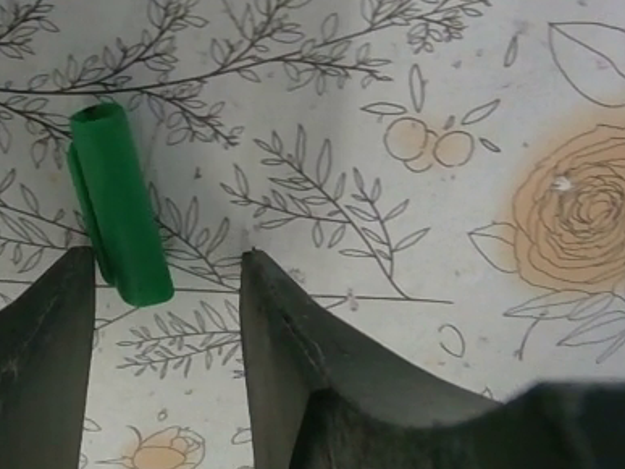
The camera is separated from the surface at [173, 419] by 6.8 inches.
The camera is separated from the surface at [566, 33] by 5.7 inches.
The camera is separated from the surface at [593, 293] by 7.0 inches.
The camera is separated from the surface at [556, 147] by 6.2 inches.
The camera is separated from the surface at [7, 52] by 4.8 inches.
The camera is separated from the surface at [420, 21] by 5.4 inches.
